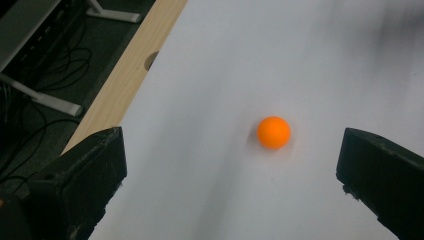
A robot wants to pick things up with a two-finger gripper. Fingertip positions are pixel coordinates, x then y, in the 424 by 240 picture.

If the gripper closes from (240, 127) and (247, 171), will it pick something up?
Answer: No

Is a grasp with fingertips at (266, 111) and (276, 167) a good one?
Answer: Yes

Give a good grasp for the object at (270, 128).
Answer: [[249, 135], [297, 140]]

